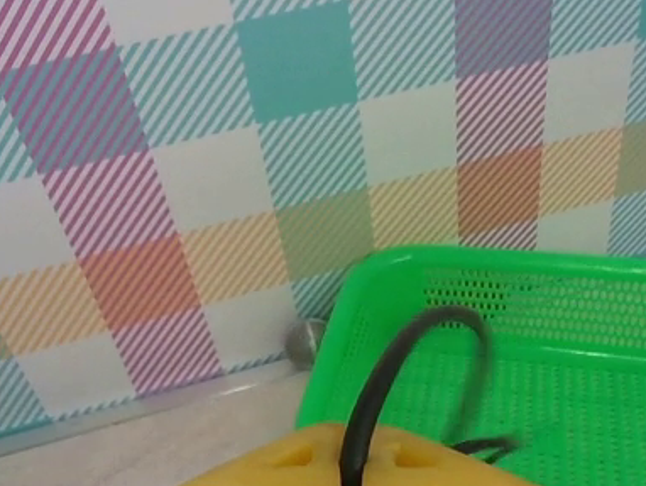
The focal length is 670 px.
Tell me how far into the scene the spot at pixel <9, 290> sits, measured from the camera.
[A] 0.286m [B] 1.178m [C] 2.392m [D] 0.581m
D
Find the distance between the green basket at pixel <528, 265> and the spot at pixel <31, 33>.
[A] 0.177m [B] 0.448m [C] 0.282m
B
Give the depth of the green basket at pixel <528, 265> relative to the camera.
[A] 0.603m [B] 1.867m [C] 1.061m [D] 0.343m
A
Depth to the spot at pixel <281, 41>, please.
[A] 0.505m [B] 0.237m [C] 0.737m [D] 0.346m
A
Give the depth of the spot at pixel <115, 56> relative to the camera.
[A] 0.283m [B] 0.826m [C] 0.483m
C
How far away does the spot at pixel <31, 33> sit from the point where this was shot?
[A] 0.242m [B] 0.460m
B
